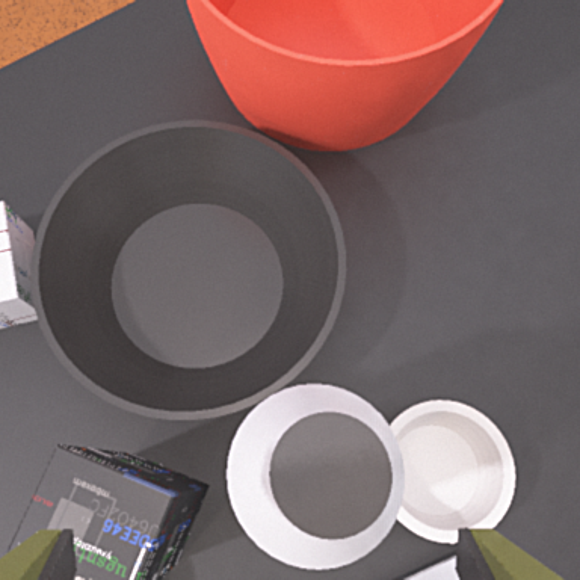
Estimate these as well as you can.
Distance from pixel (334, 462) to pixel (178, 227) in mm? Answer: 210 mm.
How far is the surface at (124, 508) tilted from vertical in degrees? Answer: 90 deg.
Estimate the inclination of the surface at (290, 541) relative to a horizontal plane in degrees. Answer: 65 deg.
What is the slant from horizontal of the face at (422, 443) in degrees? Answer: 0 deg.
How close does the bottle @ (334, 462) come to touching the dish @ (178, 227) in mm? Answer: 7 mm.
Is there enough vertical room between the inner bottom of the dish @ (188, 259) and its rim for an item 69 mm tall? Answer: No.
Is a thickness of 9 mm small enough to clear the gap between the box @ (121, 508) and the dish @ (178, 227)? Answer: Yes.
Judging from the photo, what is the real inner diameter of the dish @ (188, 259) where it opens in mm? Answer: 140 mm.
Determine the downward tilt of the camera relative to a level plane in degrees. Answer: 74 deg.
